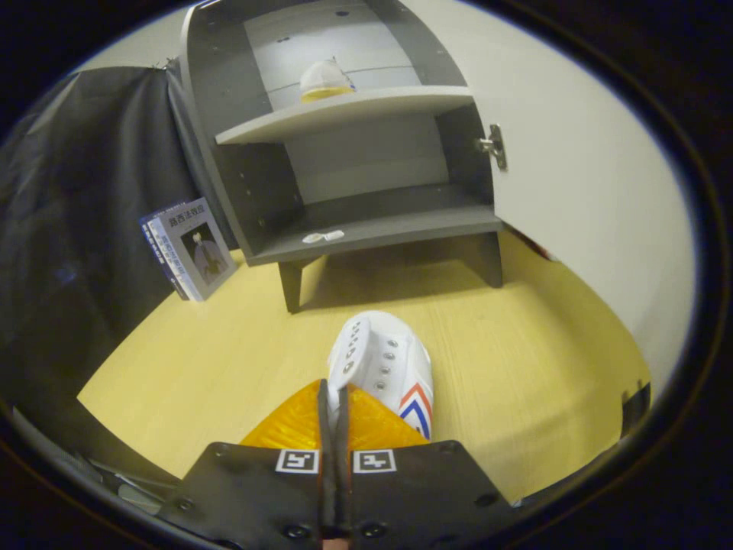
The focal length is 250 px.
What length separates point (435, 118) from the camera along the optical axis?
1.392 ft

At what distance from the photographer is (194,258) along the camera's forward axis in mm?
473

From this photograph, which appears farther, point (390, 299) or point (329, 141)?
point (329, 141)

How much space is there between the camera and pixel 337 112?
263 millimetres

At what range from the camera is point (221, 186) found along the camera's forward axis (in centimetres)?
25.3

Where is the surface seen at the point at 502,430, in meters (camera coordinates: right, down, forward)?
(0.136, 0.163, 0.165)

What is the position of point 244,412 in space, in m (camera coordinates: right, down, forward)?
(-0.136, 0.183, 0.222)

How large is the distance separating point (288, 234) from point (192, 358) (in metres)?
0.284

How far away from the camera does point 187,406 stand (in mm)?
226

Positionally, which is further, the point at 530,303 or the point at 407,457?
the point at 530,303

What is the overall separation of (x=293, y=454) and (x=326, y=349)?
0.819ft

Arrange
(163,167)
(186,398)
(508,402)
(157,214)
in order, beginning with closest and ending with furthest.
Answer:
(508,402) < (186,398) < (157,214) < (163,167)

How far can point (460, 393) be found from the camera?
0.703 feet

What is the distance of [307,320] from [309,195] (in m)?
0.337

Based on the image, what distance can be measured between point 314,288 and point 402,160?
0.362 metres

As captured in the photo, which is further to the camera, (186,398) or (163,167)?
(163,167)

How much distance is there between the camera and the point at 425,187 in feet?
1.609

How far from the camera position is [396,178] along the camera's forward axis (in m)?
0.517

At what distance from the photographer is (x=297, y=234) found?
360mm

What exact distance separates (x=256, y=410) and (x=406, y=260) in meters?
0.375

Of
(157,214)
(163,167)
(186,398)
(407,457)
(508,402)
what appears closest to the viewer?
(407,457)

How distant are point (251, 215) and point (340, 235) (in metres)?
0.132

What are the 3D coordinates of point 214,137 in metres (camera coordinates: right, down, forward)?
(-0.184, -0.208, 0.229)
